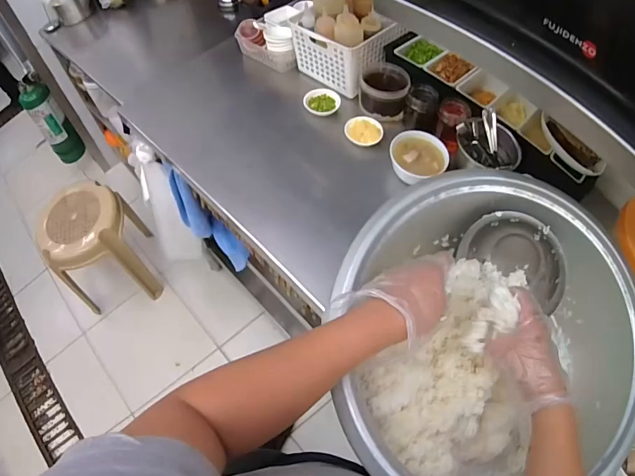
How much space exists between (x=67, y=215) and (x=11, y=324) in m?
0.732

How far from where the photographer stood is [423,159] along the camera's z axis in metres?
0.753

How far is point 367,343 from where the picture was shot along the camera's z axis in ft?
1.277

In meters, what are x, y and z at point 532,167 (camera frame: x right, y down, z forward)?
(0.383, -0.125, 0.684)

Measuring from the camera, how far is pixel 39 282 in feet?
5.433

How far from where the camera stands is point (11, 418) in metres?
1.310

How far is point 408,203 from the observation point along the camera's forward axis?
1.755 feet

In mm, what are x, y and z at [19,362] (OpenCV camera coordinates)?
(-1229, 525, 1444)

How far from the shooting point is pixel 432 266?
45.6 cm

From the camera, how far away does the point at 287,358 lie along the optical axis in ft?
1.215

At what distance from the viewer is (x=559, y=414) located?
35.7 centimetres

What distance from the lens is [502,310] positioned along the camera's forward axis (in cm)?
43.2

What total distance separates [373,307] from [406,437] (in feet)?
0.560

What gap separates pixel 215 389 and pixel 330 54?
69.3 cm

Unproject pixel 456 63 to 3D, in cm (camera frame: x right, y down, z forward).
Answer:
(30.3, -35.5, 81.3)
